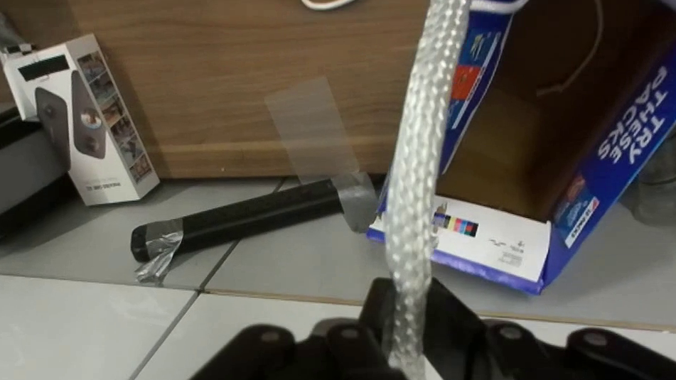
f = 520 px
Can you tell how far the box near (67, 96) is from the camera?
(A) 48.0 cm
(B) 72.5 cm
B
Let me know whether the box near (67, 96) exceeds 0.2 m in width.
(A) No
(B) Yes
A
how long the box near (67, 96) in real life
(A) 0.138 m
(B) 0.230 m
B
